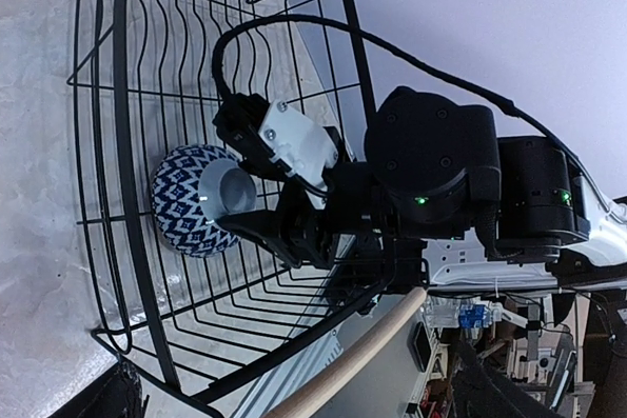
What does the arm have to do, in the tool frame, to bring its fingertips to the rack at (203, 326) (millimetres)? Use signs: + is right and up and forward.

-95, -210, 220

